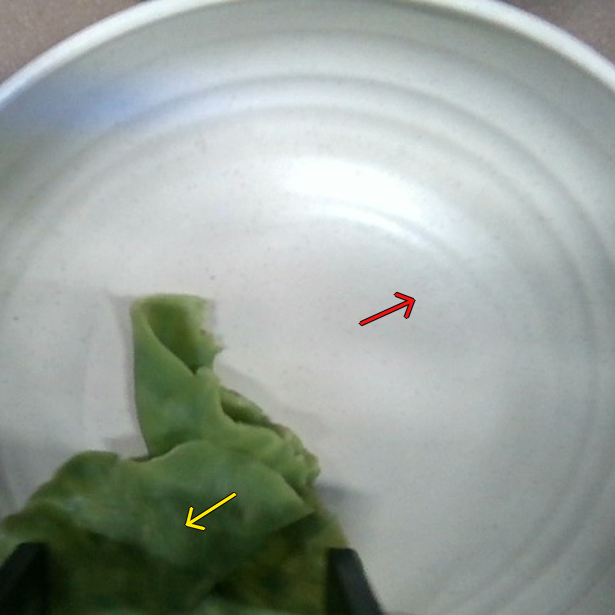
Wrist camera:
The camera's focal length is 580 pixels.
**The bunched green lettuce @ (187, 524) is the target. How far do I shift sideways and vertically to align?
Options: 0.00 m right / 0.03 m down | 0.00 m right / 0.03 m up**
0.00 m right / 0.03 m up

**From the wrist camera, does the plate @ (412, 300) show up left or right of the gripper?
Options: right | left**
right

